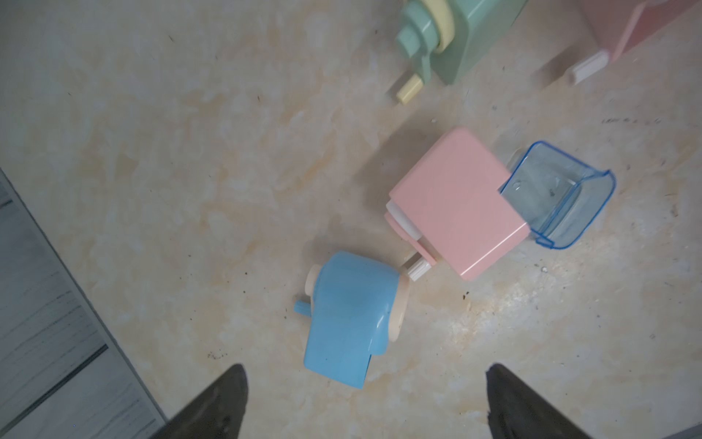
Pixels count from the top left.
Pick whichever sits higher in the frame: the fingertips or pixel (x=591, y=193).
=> pixel (x=591, y=193)
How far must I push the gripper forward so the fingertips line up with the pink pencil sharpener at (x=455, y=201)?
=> about 7.8 cm
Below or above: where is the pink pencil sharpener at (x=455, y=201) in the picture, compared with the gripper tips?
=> above
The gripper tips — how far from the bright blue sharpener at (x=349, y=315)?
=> about 7.8 cm
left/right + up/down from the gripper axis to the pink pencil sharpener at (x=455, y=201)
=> right 5.8 cm and up 3.7 cm
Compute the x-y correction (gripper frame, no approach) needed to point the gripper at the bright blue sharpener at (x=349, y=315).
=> left 0.7 cm and down 3.9 cm
